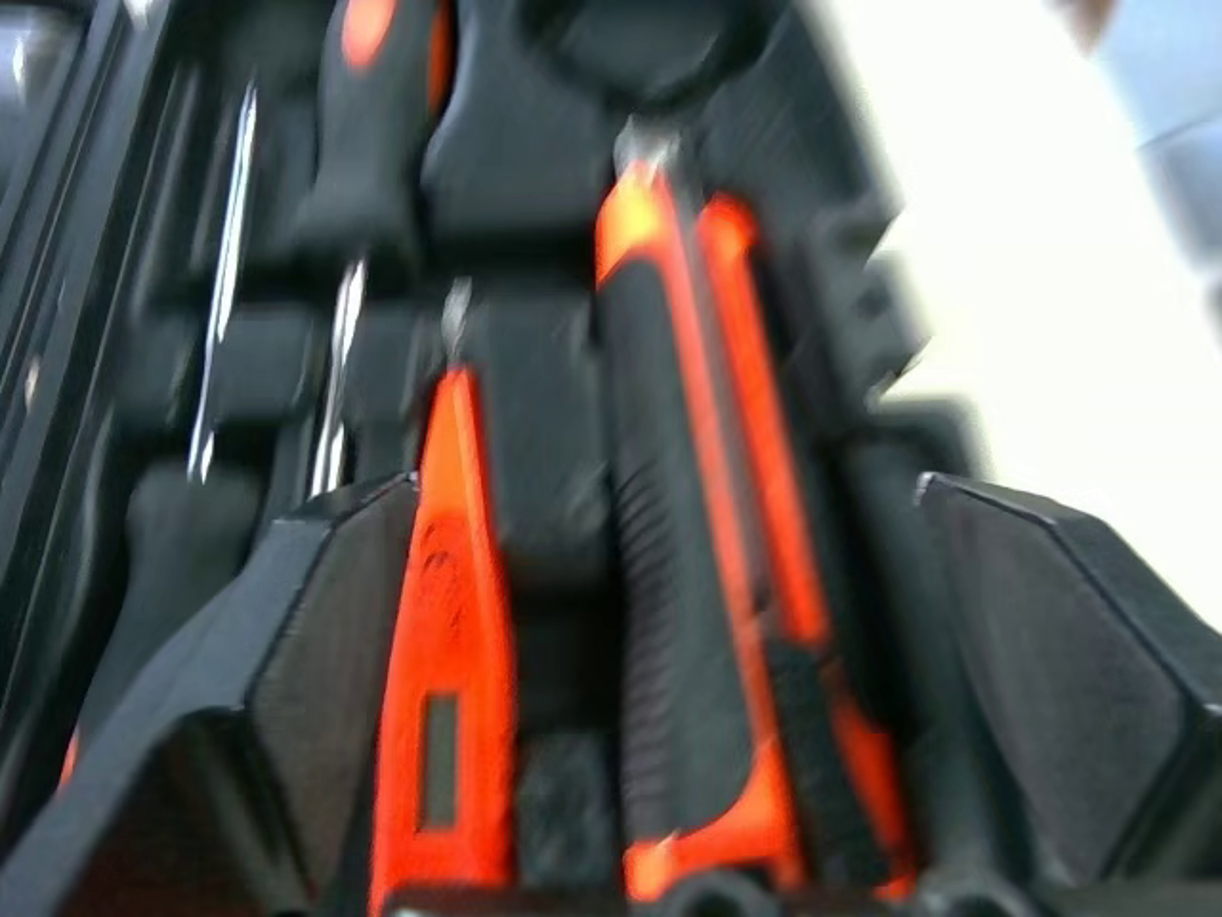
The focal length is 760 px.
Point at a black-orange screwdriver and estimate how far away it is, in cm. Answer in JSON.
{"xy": [722, 581], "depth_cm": 10.4}
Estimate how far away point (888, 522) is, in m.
0.117
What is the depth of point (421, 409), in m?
0.130
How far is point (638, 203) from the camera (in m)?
0.144
